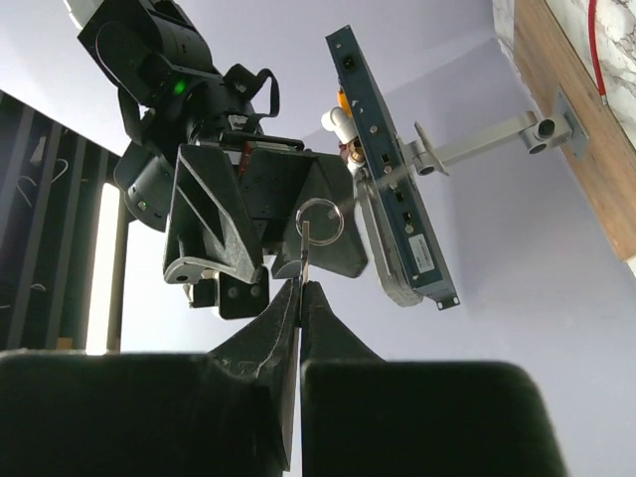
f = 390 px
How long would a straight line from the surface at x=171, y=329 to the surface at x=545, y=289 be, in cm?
approximately 83.2 centimeters

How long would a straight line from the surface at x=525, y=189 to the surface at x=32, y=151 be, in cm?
approximately 316.0 centimeters

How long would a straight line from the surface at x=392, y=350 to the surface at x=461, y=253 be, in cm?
approximately 24.3 centimeters

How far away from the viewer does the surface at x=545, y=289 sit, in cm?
approximately 71.6 centimeters

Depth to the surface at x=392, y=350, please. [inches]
approximately 31.0 inches

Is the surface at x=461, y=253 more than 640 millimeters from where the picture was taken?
yes

